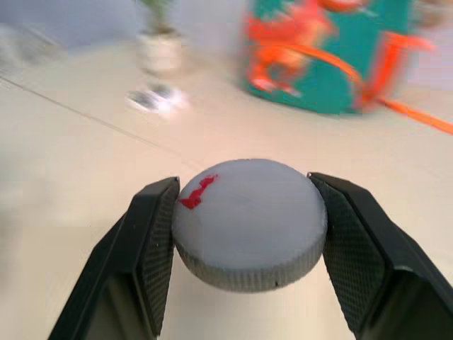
check: width of the round grey lid < 97 millimetres? Write 1 for yes and 0 for no.
Answer: 1
What is the depth value of the round grey lid? Measure in mm. Just the number.
Answer: 78
